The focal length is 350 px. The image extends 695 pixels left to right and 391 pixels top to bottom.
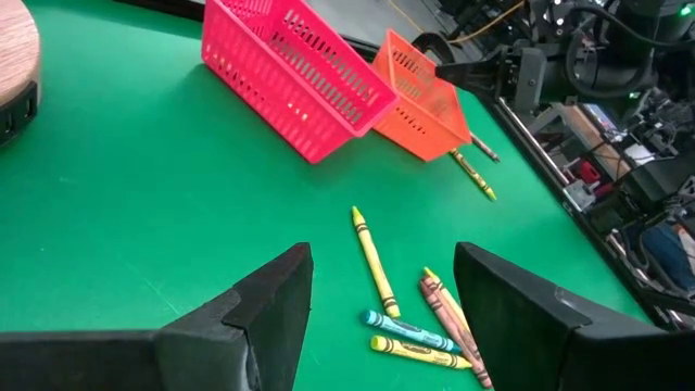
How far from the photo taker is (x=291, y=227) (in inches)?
9.22

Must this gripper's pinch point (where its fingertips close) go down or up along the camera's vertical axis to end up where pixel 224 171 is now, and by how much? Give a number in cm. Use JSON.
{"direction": "up", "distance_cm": 3.7}

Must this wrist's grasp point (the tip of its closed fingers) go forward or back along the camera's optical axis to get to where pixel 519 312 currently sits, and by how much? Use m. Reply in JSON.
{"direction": "back", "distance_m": 0.038}

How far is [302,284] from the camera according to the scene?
92 millimetres

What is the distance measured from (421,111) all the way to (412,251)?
0.451 ft

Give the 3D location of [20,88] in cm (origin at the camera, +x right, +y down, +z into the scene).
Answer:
(-14.1, -4.7, 14.9)

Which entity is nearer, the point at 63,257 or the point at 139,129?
the point at 63,257

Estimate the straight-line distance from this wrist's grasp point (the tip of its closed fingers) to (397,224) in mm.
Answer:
200

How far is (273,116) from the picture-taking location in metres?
0.27

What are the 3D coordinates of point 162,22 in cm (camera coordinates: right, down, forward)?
(-14.6, -13.7, 27.0)

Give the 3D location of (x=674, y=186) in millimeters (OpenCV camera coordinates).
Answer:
(500, -18, 536)

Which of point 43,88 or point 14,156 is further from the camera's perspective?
point 43,88

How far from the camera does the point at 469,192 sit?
1.415 feet

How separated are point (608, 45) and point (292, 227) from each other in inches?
13.79

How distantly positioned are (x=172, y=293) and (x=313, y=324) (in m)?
0.08

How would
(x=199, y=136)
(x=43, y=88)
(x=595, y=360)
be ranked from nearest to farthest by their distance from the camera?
1. (x=595, y=360)
2. (x=43, y=88)
3. (x=199, y=136)

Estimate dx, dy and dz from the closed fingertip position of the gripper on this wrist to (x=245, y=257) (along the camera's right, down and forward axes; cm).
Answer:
(-7.0, 1.5, 9.2)

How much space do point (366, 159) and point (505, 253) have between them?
0.652 ft

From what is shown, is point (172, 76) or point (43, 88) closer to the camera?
point (43, 88)

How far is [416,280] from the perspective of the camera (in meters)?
0.28

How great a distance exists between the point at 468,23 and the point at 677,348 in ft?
12.75

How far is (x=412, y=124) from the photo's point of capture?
356 millimetres

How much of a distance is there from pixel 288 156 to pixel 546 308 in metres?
0.23

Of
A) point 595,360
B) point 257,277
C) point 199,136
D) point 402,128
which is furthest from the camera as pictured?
point 402,128

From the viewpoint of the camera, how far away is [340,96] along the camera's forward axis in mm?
337

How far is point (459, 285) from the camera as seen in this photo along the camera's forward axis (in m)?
0.10

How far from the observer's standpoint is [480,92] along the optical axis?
39.6 centimetres
